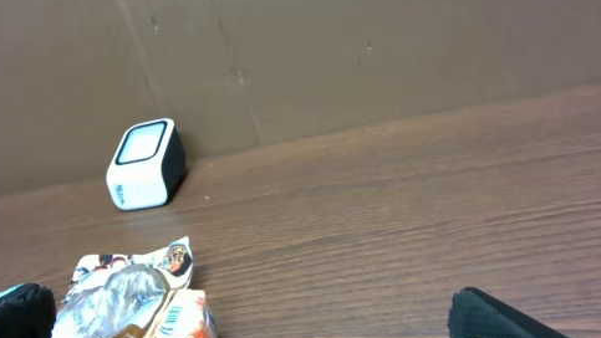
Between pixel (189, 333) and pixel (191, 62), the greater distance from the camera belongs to pixel (191, 62).
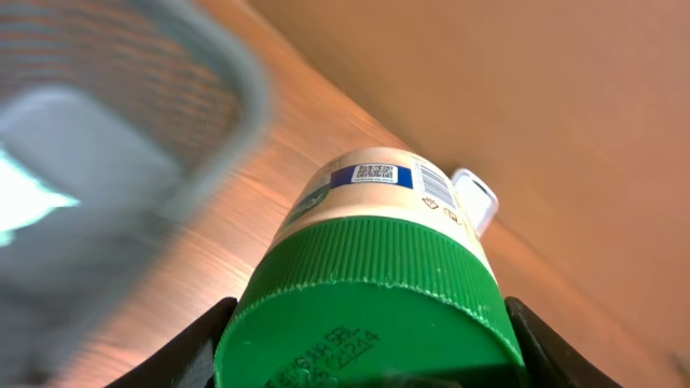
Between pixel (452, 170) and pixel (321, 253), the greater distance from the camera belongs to pixel (452, 170).
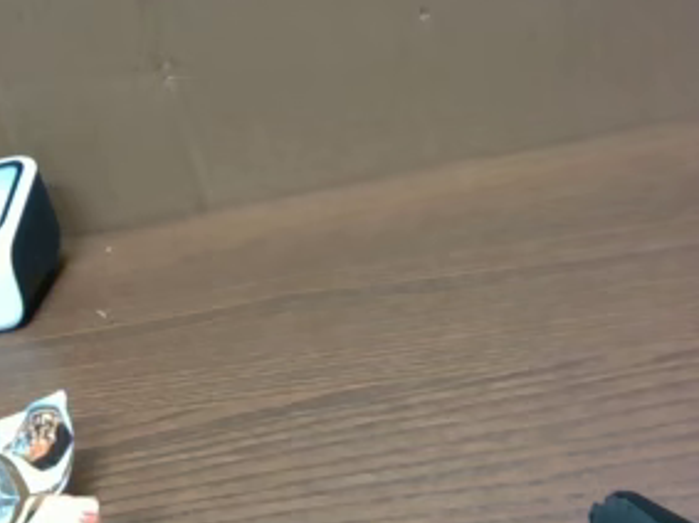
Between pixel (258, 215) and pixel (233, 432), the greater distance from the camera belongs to pixel (258, 215).
